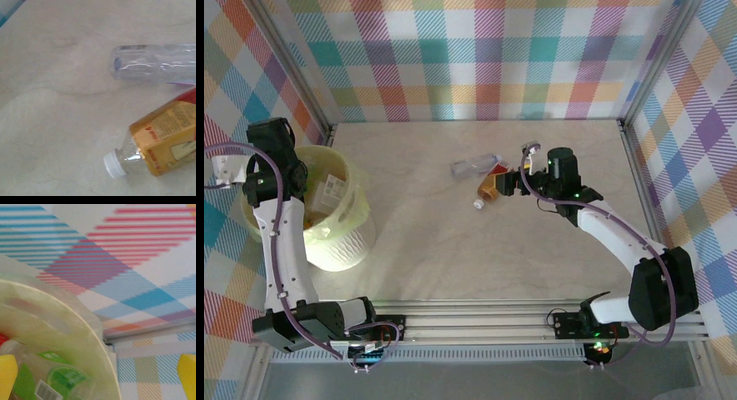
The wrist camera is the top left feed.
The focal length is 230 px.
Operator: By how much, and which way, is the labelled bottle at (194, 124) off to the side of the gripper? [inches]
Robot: 3.8in to the right
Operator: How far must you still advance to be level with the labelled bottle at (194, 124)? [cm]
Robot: around 11.9cm
